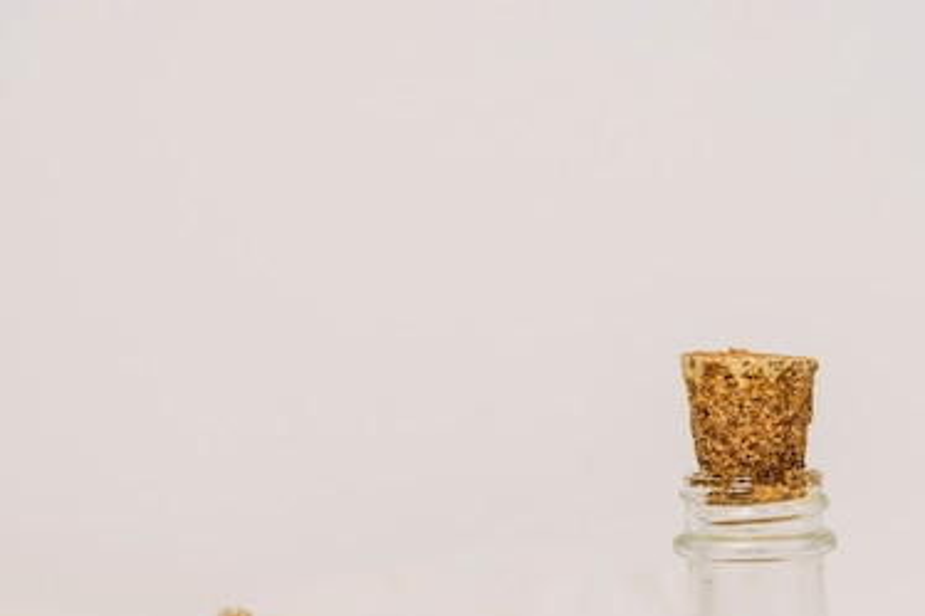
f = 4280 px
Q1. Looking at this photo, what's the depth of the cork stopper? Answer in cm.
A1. 74.4 centimetres

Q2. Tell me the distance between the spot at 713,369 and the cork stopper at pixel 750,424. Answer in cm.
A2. 1.2 centimetres

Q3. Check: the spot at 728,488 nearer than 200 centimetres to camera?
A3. yep

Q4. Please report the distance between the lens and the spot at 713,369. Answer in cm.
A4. 74.5 centimetres

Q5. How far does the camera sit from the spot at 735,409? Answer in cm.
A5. 74.4 centimetres

